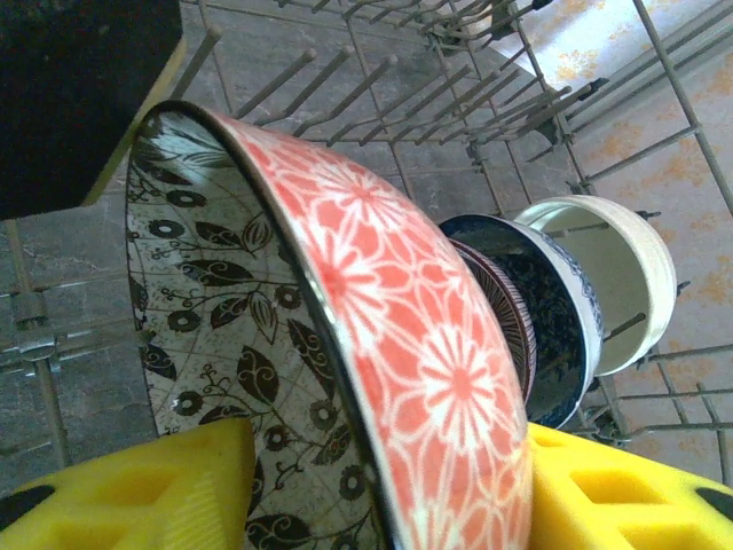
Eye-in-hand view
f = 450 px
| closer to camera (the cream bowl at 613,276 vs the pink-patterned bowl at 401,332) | the pink-patterned bowl |
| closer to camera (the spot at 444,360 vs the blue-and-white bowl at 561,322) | the spot at 444,360 |
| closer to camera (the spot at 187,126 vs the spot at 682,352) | the spot at 187,126 |
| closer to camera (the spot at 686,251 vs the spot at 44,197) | the spot at 44,197 |
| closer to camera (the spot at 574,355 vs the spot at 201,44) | the spot at 574,355 |
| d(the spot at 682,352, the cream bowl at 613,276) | 8.8 inches |
